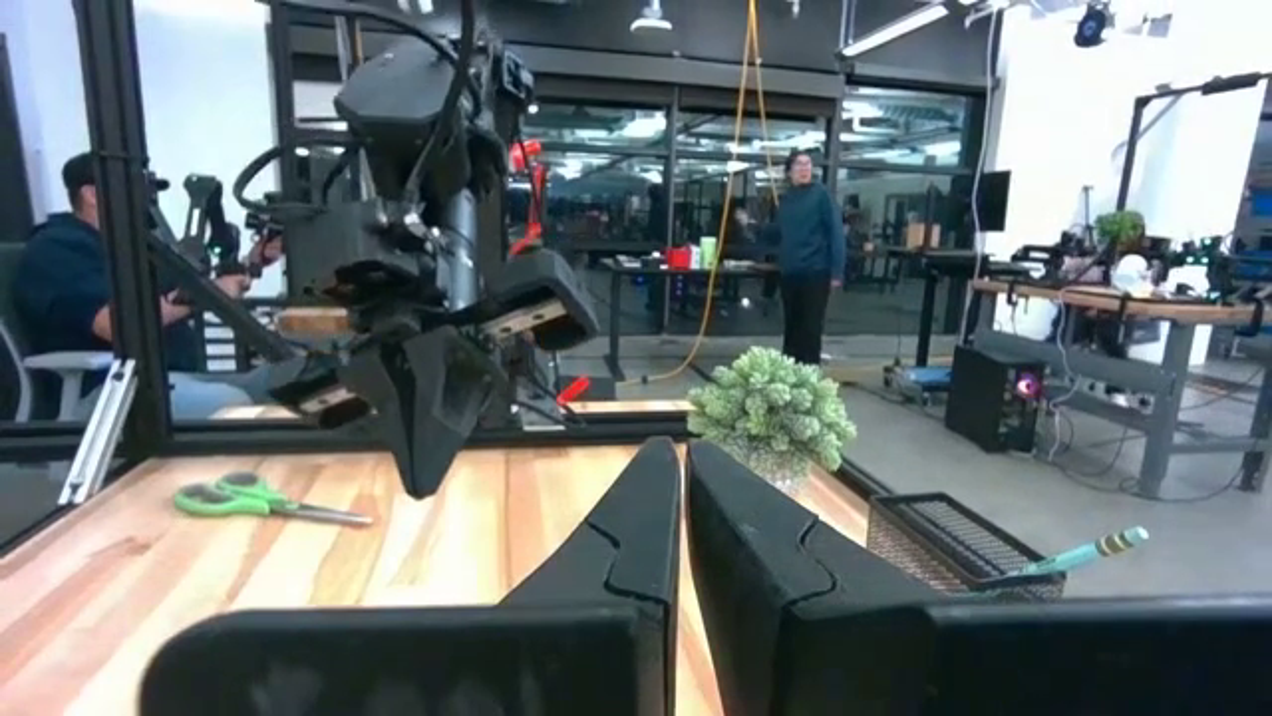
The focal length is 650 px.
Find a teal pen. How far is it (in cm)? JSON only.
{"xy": [1110, 545], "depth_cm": 30.6}
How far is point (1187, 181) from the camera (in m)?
3.778
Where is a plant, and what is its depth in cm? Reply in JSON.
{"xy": [770, 414], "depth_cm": 56.5}
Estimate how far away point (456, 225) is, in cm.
37.8
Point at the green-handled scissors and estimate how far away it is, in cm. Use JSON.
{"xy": [235, 496], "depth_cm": 57.6}
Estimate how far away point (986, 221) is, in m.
3.792
